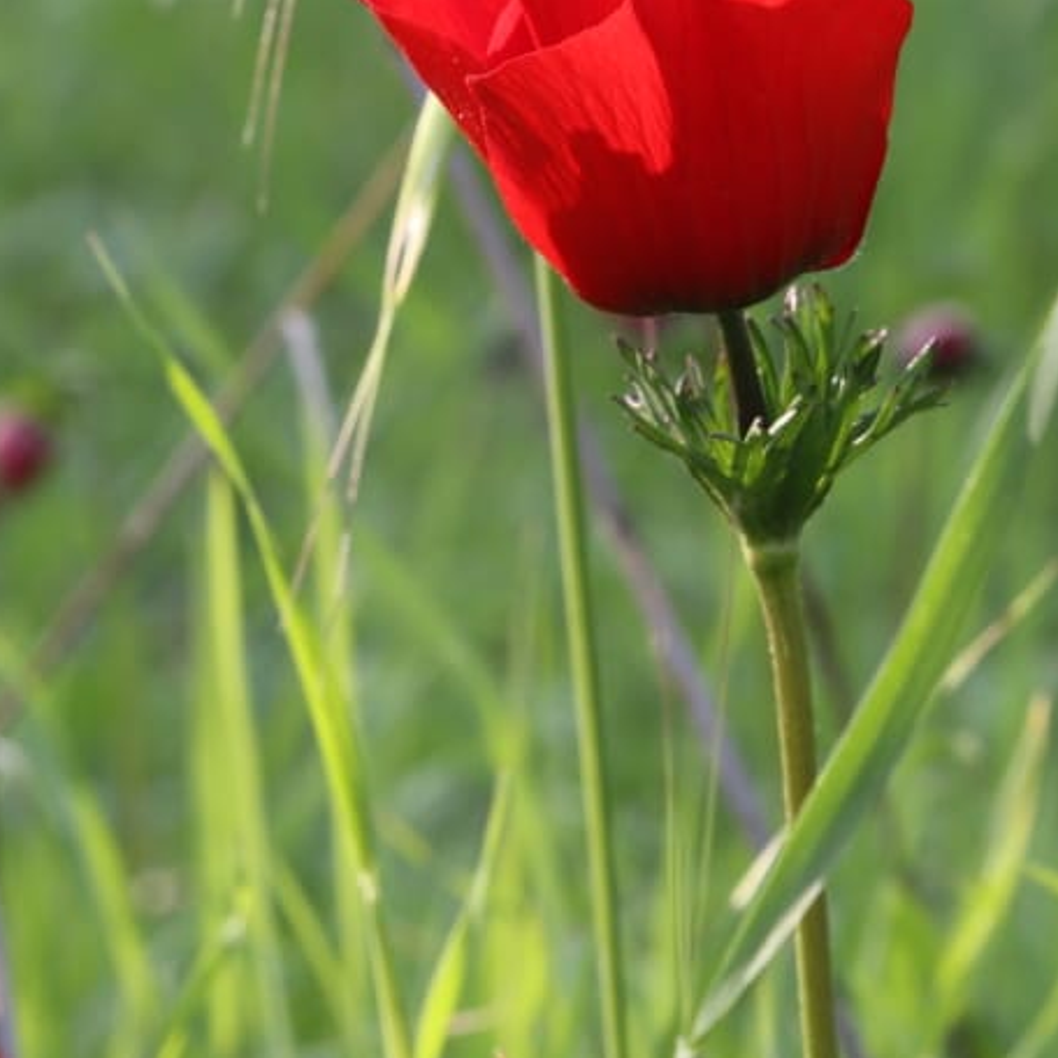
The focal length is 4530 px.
Operator: What's the distance to the red flower petal at (699,140) from the camera position?
a) 19.8 cm b) 34.0 cm c) 11.6 cm d) 6.7 cm
Robot: b) 34.0 cm
Operator: Can you estimate how far the red flower in foreground at (657,49) is from the green grass blade at (871,722)?
a) 5.3 cm b) 9.1 cm
Robot: a) 5.3 cm
Operator: In this picture, how far from the camera is the green grass blade at (871,722)?
a) 22.8 cm b) 34.4 cm c) 15.2 cm d) 51.8 cm
Robot: b) 34.4 cm
Operator: What is the depth value of the spot at (732,165)?
a) 8.9 cm b) 34.1 cm c) 17.4 cm
Robot: b) 34.1 cm
Operator: Depth reading at the spot at (817,42)?
a) 94.1 cm b) 157.4 cm c) 33.6 cm d) 56.2 cm
Robot: c) 33.6 cm
Operator: What is the distance between the camera and the red flower in foreground at (657,49)?
a) 33.5 cm b) 7.3 cm c) 15.7 cm d) 3.4 cm
Robot: a) 33.5 cm
Operator: how far away is the spot at (576,73) from the camera in this shot
a) 9.3 cm b) 33.6 cm c) 4.9 cm d) 17.6 cm
Robot: b) 33.6 cm
